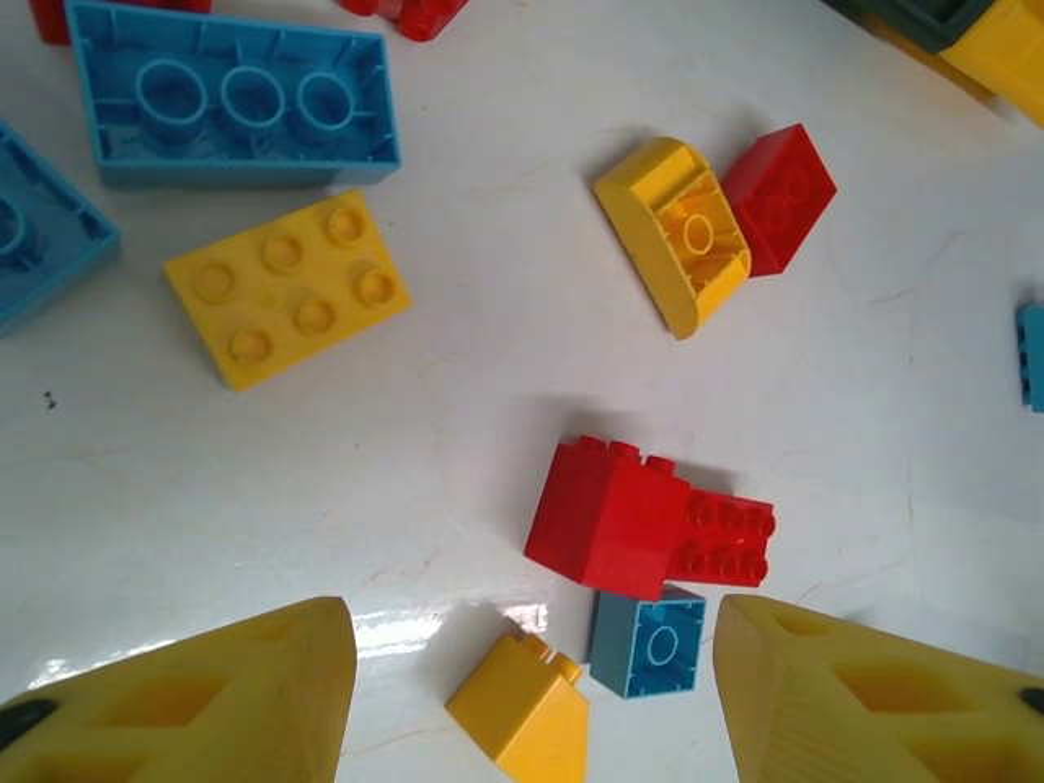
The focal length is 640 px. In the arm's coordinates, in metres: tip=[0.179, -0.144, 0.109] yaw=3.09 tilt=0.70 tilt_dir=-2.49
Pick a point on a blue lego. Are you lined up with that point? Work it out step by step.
Blue lego: at (646, 640)
Going straight down, the gripper lands at: (341, 514)
Gap right in the picture ~ 0.092 m
Gap up in the picture ~ -0.048 m
Picture right, in the arm's axes = (cos(yaw), sin(yaw)) = (cos(3.09), sin(3.09)) = (-0.999, 0.052)
Picture up, in the arm's axes = (-sin(yaw), cos(yaw)) = (-0.052, -0.999)
Move = gap right * picture right + gap up * picture up = 0.092 * (-0.999, 0.052) + (-0.048) * (-0.052, -0.999) = (-0.089, 0.053) m
Goal = tip + move = (0.179, -0.144) + (-0.089, 0.053) = (0.090, -0.091) m
Distance to move = sqrt((-0.089)**2 + 0.053**2) = 0.104 m
Lined up (within 0.02 m)? 0.104 >= 0.02, so no
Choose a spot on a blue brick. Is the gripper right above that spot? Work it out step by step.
Blue brick: at (56, 237)
Going straight down, the gripper lands at: (341, 514)
Gap right in the picture ~ -0.062 m
Gap up in the picture ~ 0.067 m
Picture right, in the arm's axes = (cos(yaw), sin(yaw)) = (cos(3.09), sin(3.09)) = (-0.999, 0.052)
Picture up, in the arm's axes = (-sin(yaw), cos(yaw)) = (-0.052, -0.999)
Move = gap right * picture right + gap up * picture up = -0.062 * (-0.999, 0.052) + 0.067 * (-0.052, -0.999) = (0.058, -0.070) m
Goal = tip + move = (0.179, -0.144) + (0.058, -0.070) = (0.237, -0.214) m
Distance to move = sqrt(0.058**2 + (-0.070)**2) = 0.091 m
Lined up (within 0.02 m)? 0.091 >= 0.02, so no
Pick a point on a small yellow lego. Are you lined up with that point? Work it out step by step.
Small yellow lego: at (310, 278)
Going straight down, the gripper lands at: (341, 514)
Gap right in the picture ~ -0.012 m
Gap up in the picture ~ 0.060 m
Picture right, in the arm's axes = (cos(yaw), sin(yaw)) = (cos(3.09), sin(3.09)) = (-0.999, 0.052)
Picture up, in the arm's axes = (-sin(yaw), cos(yaw)) = (-0.052, -0.999)
Move = gap right * picture right + gap up * picture up = -0.012 * (-0.999, 0.052) + 0.060 * (-0.052, -0.999) = (0.009, -0.061) m
Goal = tip + move = (0.179, -0.144) + (0.009, -0.061) = (0.188, -0.205) m
Distance to move = sqrt(0.009**2 + (-0.061)**2) = 0.062 m
Lined up (within 0.02 m)? 0.062 >= 0.02, so no
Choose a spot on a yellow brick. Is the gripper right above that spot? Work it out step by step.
Yellow brick: at (661, 196)
Going straight down, the gripper lands at: (341, 514)
Gap right in the picture ~ 0.098 m
Gap up in the picture ~ 0.094 m
Picture right, in the arm's axes = (cos(yaw), sin(yaw)) = (cos(3.09), sin(3.09)) = (-0.999, 0.052)
Picture up, in the arm's axes = (-sin(yaw), cos(yaw)) = (-0.052, -0.999)
Move = gap right * picture right + gap up * picture up = 0.098 * (-0.999, 0.052) + 0.094 * (-0.052, -0.999) = (-0.103, -0.089) m
Goal = tip + move = (0.179, -0.144) + (-0.103, -0.089) = (0.076, -0.233) m
Distance to move = sqrt((-0.103)**2 + (-0.089)**2) = 0.136 m
Lined up (within 0.02 m)? 0.136 >= 0.02, so no
